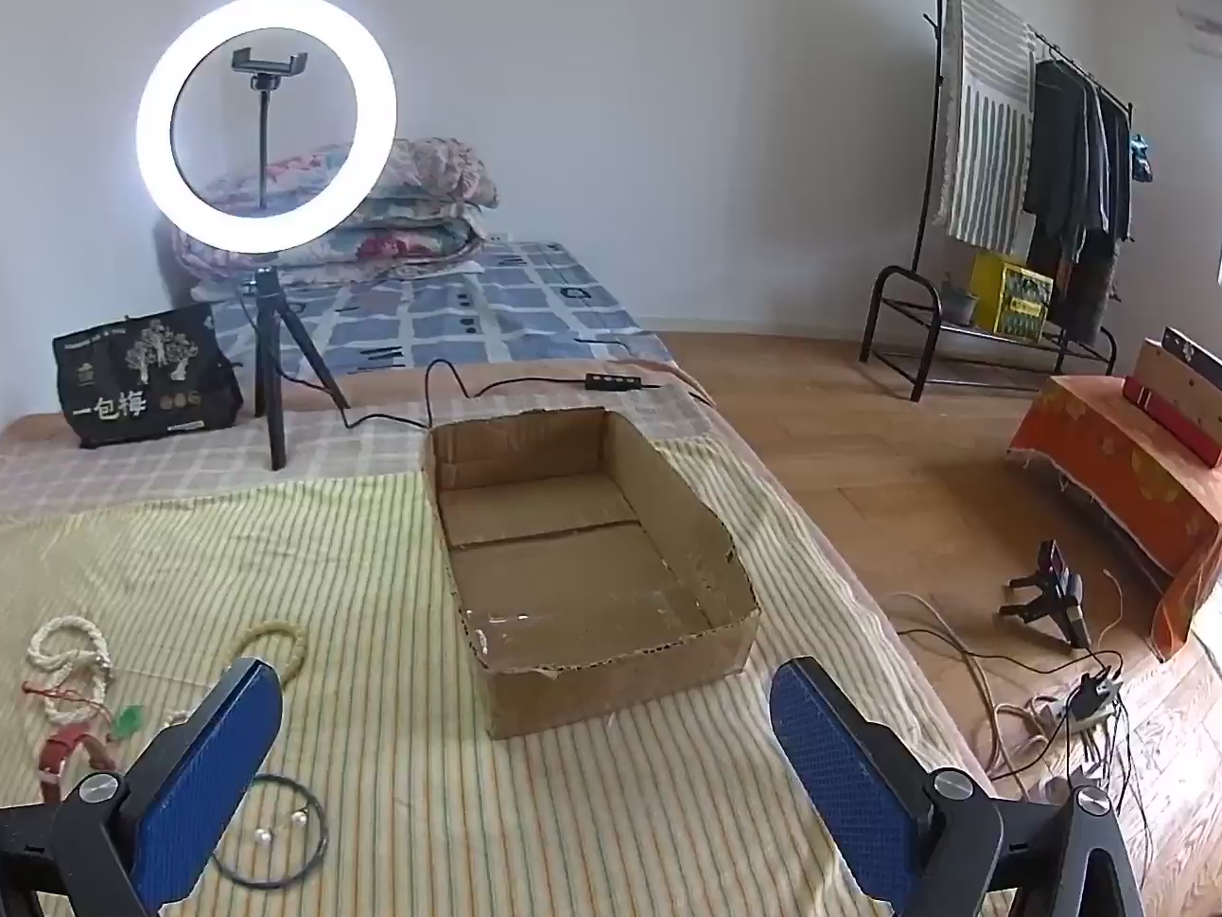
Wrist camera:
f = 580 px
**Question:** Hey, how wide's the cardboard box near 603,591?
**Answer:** ~18.9 centimeters

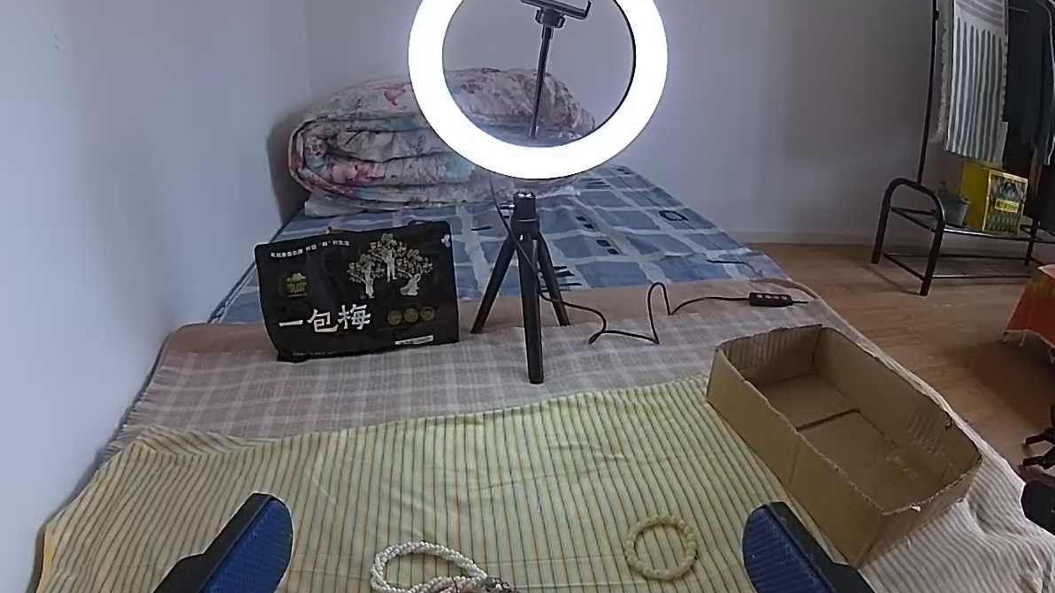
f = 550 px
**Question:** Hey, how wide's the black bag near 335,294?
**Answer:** ~14.5 centimeters

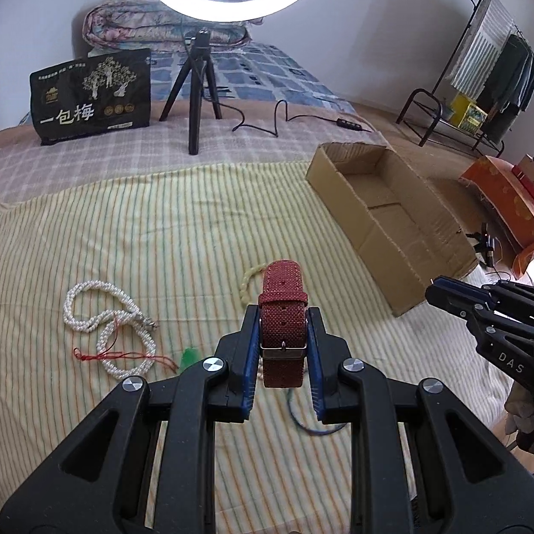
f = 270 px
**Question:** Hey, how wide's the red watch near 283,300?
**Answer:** ~1.9 centimeters

